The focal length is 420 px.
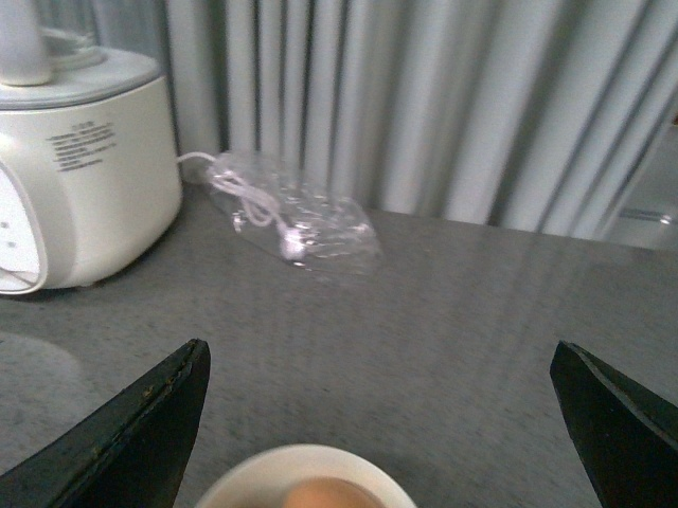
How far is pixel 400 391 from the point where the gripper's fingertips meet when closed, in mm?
243

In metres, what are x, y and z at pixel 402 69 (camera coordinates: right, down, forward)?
(0.072, -0.221, 0.489)

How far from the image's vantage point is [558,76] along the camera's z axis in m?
0.480

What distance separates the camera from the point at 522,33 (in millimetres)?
441

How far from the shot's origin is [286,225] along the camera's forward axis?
1.506 ft

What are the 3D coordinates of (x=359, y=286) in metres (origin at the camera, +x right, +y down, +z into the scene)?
(0.020, 0.028, 0.433)

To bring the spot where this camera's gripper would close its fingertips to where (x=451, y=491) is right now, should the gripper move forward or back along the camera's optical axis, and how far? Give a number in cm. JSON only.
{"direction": "forward", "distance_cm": 16.4}

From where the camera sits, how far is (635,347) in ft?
1.310

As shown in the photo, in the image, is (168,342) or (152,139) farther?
(152,139)

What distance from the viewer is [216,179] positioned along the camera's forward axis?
20.97 inches

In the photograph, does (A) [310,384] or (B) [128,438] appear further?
(A) [310,384]

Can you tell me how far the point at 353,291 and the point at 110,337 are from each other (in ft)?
0.718

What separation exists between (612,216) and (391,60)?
359mm

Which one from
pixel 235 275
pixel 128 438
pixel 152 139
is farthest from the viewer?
pixel 235 275

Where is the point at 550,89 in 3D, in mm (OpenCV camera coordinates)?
(247, -200, 492)

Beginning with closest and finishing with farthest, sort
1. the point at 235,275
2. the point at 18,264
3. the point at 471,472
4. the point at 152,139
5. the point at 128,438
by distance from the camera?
1. the point at 128,438
2. the point at 471,472
3. the point at 18,264
4. the point at 152,139
5. the point at 235,275

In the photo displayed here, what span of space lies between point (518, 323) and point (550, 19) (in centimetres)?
31.3

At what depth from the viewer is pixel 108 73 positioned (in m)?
0.345

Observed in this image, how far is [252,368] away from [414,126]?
0.347m

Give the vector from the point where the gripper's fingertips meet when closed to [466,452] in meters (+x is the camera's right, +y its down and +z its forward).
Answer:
(0.079, 0.111, 0.188)

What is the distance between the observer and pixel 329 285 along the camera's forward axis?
42.9 cm

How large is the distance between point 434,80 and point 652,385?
0.372 meters

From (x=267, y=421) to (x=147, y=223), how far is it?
0.222 meters

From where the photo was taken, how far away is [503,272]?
19.05 inches

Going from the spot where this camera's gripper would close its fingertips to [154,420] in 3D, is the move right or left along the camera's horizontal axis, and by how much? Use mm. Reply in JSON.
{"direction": "left", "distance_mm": 41}

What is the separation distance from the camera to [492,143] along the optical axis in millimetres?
512

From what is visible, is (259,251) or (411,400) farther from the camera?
(259,251)
